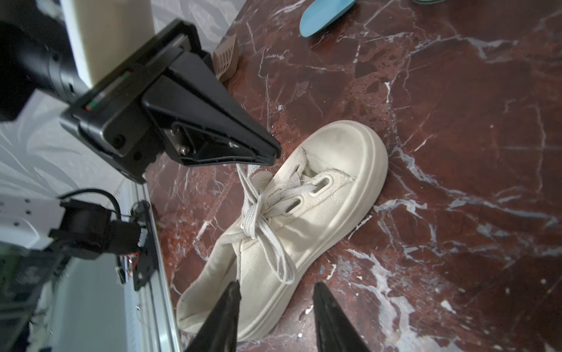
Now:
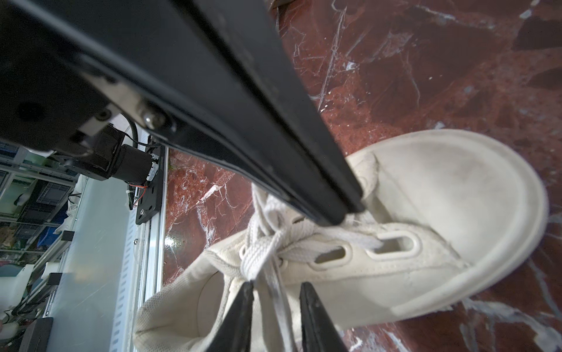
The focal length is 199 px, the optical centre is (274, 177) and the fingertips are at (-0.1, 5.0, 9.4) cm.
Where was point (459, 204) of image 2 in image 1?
[341, 152]
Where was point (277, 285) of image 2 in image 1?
[269, 230]
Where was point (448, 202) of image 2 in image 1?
[337, 153]
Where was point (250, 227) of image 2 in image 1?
[244, 205]
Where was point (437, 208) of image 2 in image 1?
[333, 158]
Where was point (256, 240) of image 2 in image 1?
[248, 210]
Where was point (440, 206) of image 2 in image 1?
[334, 156]
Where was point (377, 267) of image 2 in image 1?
[317, 199]
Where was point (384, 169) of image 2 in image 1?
[308, 152]
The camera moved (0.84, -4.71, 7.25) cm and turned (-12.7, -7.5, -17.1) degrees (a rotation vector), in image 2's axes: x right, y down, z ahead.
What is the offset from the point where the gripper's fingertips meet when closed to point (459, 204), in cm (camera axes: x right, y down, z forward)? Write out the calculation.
Same point in image 1: (341, 152)
Lens distortion: small
With the camera's turn undone = (341, 152) rotated by (12.7, 7.5, 17.1) degrees = (387, 131)
Parallax in y = 131 − 204 = -73 px
Pixels from centre = 131 − 177 = -46 px
Depth = (focal length × move down − pixels from centre × move ahead) / parallax = (199 × (-4.71) − (-46) × 7.25) / (-73) = (-937.29 − (-333.5)) / (-73) = -603.79 / (-73) = 8.3 cm
Right of the camera ≈ 7.8 cm
Down from the camera ≈ 1.0 cm
From the fingertips = (right, down, depth) − fingertips = (7.8, 1.0, 8.3) − (-0.1, 5.0, 9.4) = (7.9, -4.0, -1.1) cm
Between the fingers? no
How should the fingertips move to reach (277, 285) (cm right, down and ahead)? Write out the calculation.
Same point in image 1: (269, 230)
Lens distortion: small
With the camera's turn undone = (269, 230) rotated by (12.7, 7.5, 17.1) degrees = (286, 185)
Parallax in y = 185 − 285 = -100 px
Pixels from centre = 185 − 177 = 8 px
Depth = (focal length × move down − pixels from centre × move ahead) / parallax = (199 × (-4.71) − 8 × 7.25) / (-100) = (-937.29 − 58) / (-100) = -995.29 / (-100) = 10.0 cm
Right of the camera ≈ 0.2 cm
Down from the camera ≈ 5.1 cm
From the fingertips = (right, down, depth) − fingertips = (0.2, 5.1, 10.0) − (-0.1, 5.0, 9.4) = (0.3, 0.1, 0.6) cm
Between the fingers? yes
